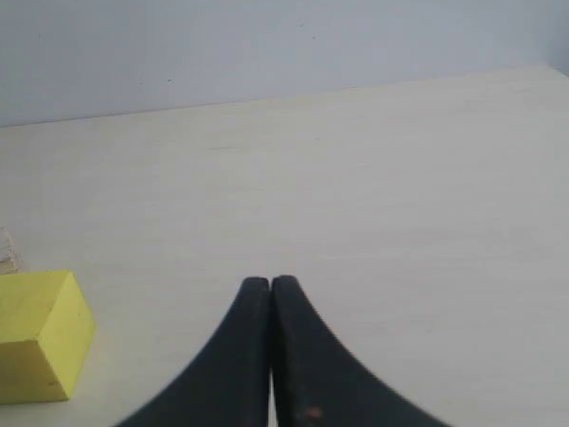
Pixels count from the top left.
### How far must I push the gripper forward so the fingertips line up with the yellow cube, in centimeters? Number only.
13.0

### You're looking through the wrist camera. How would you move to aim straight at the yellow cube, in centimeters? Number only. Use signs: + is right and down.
(-13.8, +10.2)

